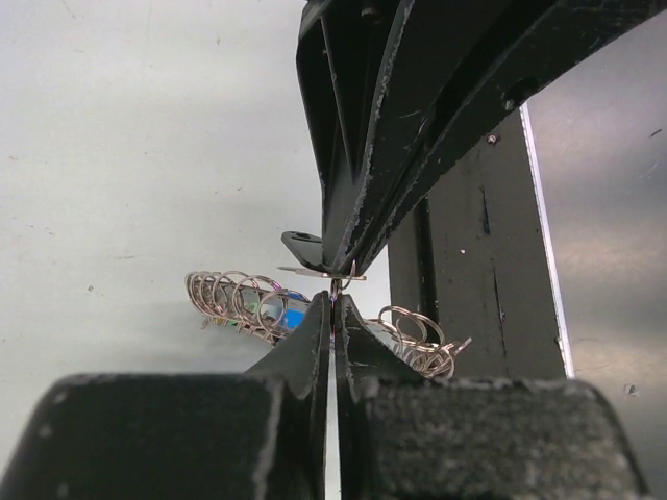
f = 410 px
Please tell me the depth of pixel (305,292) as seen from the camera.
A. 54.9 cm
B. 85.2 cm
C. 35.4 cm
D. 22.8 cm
C
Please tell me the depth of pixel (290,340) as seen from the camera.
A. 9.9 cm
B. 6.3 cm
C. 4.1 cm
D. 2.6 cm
A
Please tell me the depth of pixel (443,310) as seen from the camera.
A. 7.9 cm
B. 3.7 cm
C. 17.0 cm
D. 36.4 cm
D
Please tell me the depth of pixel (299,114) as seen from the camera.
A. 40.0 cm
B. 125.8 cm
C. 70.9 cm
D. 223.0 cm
A
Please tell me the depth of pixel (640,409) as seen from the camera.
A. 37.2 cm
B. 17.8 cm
A
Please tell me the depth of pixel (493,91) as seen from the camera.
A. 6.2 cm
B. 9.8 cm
B
